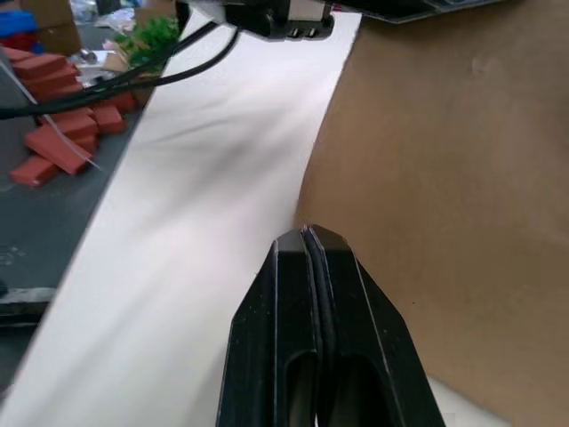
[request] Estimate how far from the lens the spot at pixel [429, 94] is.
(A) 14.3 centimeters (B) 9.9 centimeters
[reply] B
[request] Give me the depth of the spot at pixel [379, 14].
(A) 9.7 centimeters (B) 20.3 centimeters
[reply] A
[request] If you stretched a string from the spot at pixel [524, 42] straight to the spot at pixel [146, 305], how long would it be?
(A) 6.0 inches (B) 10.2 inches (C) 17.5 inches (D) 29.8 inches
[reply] A
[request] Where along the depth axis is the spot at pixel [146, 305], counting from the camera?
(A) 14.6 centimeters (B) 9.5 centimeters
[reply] A
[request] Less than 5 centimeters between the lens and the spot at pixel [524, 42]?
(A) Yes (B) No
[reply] B
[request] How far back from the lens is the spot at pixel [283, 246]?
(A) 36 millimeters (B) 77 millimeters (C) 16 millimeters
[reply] B
